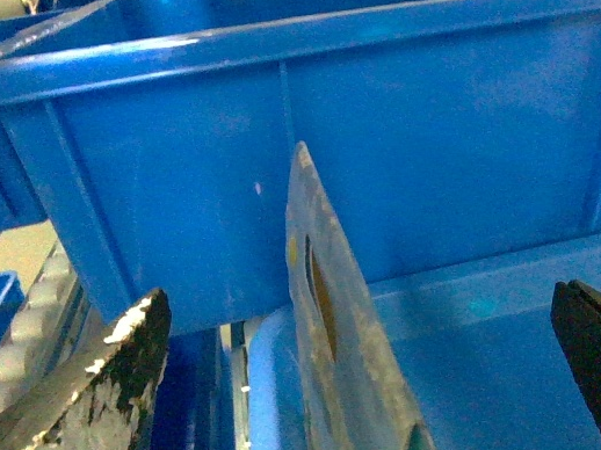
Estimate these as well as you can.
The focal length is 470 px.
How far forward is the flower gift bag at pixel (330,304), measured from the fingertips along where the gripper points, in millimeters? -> About 13 millimeters.
